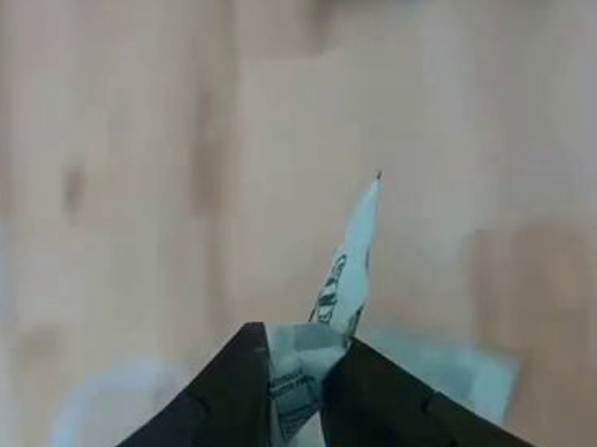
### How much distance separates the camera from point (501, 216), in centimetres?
Close to 20.2 centimetres.

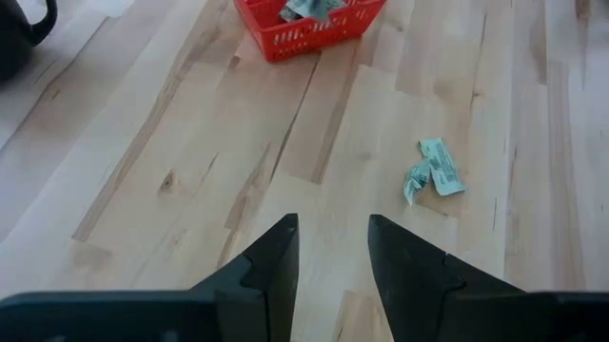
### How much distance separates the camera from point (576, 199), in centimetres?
Close to 30.4 centimetres.

